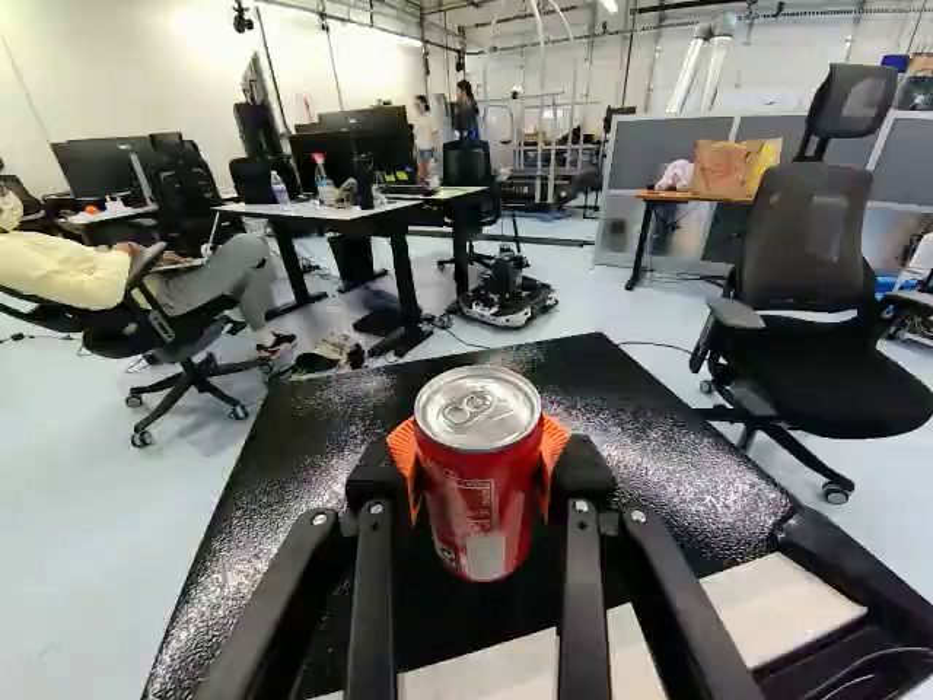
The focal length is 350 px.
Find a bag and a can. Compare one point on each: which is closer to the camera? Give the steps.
Bag: at (731, 168), depth ≈ 221.8 cm
Can: at (477, 414), depth ≈ 14.5 cm
Compare the depths: 14.5 < 221.8
Answer: can
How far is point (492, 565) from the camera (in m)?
0.18
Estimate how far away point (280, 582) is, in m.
0.10
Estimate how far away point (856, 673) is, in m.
0.19
